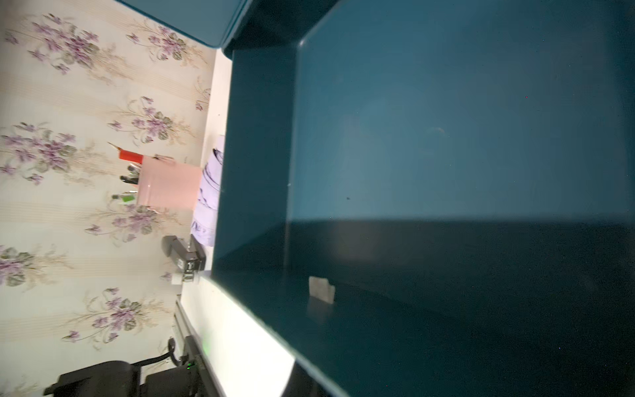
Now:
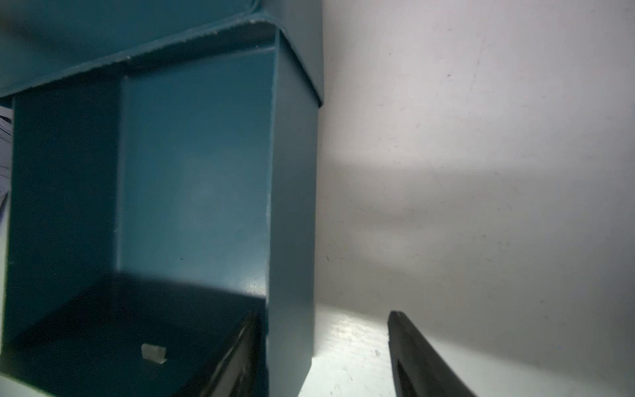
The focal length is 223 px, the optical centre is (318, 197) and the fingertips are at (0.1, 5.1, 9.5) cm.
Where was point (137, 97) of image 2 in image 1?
[307, 60]
